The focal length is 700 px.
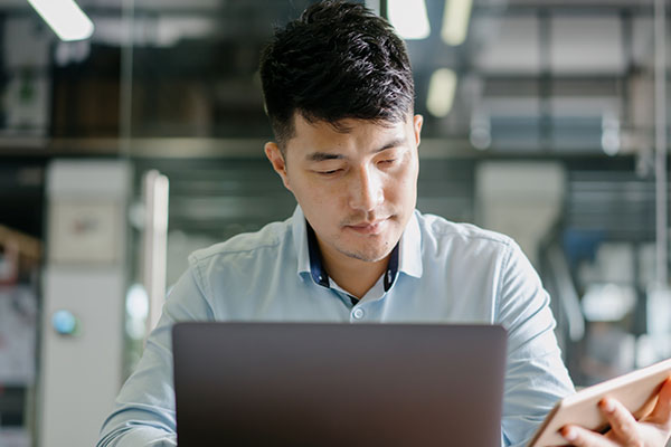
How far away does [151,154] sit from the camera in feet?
10.6

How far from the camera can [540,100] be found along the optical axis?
3.17 m

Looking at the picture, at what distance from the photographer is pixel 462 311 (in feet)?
4.46

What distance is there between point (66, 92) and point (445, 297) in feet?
8.78

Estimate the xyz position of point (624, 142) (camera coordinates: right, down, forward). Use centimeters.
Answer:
(131, -37, 317)

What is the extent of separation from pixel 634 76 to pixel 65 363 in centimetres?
297

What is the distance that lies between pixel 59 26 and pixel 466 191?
1.88m

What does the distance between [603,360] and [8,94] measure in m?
3.08

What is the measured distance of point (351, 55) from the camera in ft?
3.92

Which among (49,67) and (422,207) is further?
(49,67)

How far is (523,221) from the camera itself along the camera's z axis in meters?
3.04

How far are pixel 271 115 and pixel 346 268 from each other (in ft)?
1.10

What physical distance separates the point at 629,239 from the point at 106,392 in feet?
7.98

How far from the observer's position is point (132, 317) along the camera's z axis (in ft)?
10.4

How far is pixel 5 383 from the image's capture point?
11.2 feet

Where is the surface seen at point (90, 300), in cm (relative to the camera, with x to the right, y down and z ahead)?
(-114, 35, 325)

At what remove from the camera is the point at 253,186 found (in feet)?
9.96

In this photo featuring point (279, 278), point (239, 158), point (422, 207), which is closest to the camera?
point (279, 278)

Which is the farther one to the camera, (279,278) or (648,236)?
(648,236)

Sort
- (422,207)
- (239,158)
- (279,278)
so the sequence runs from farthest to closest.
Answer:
(239,158) > (422,207) > (279,278)

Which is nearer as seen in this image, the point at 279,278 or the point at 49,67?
the point at 279,278

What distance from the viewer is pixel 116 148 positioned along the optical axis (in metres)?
3.34

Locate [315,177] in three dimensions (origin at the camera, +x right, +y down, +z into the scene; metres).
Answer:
(-0.04, -0.08, 1.26)
